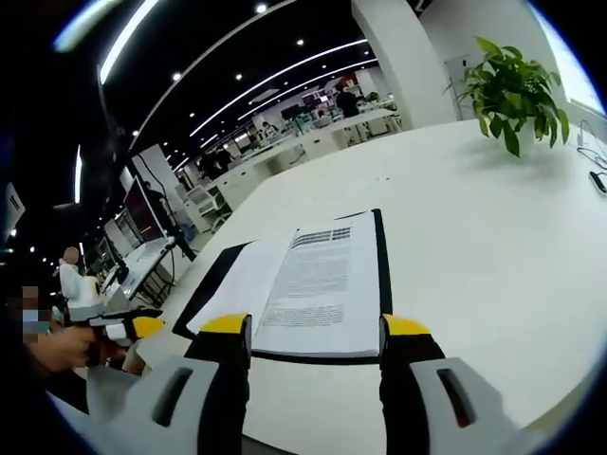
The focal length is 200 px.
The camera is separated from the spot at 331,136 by 216.9 centimeters.
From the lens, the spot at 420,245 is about 28.7 centimeters away.
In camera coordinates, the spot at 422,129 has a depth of 83.4 centimeters.
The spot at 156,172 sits 357.0 centimeters from the camera.
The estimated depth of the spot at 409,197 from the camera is 40.6 centimeters.
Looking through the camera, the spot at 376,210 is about 41.6 centimeters away.
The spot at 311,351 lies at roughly 21.4 centimeters from the camera.
